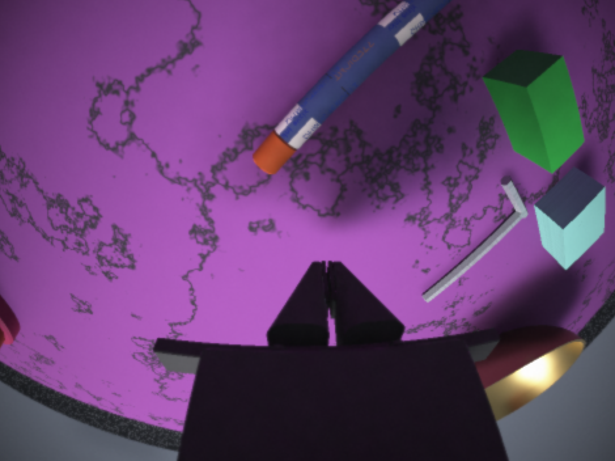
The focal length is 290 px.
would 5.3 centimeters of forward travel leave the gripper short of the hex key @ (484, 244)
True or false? false
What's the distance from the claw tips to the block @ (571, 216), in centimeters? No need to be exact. 14 centimeters
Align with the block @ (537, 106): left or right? right
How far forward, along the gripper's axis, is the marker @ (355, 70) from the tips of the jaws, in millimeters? 9 millimeters
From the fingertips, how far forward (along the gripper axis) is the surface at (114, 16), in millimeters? 16 millimeters
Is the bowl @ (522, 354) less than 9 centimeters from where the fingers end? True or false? false
